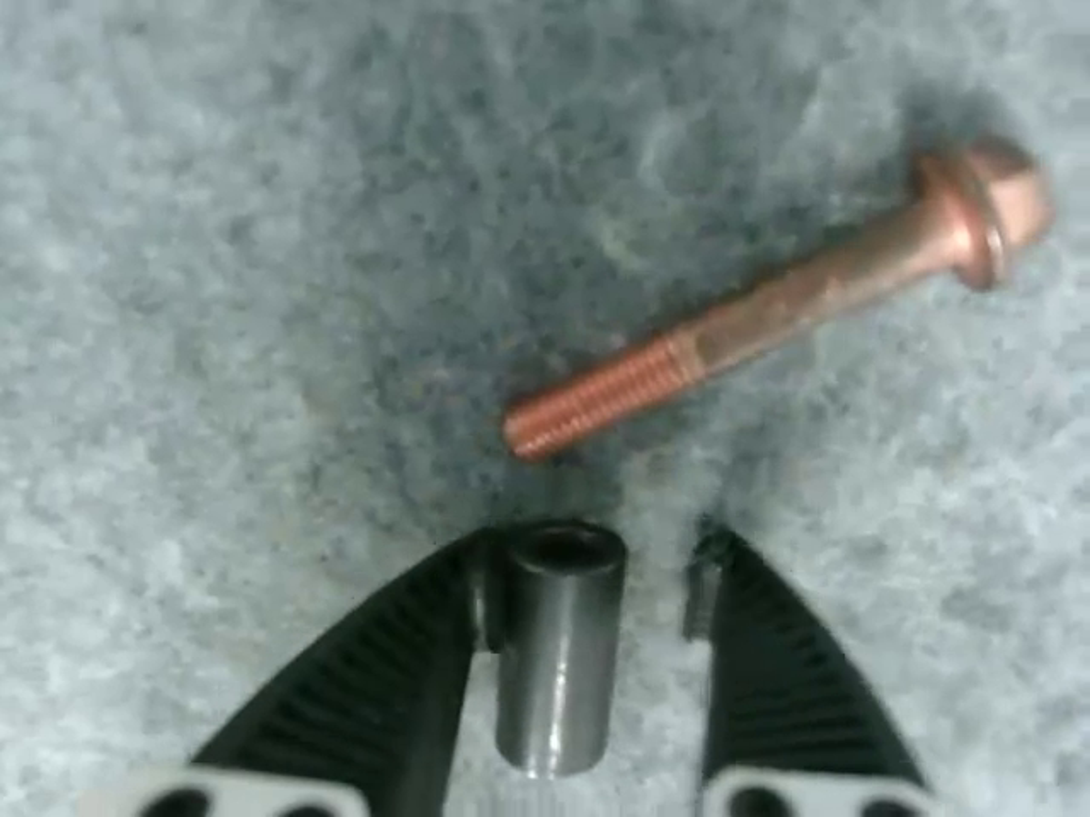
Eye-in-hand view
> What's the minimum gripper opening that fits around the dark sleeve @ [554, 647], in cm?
2.0 cm
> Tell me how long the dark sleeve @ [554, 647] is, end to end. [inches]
1.4 in
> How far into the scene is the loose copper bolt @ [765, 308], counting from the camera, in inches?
4.1 in
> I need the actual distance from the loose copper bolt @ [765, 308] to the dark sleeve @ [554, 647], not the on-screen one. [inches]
2.1 in
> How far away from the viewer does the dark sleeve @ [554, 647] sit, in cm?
10.5 cm
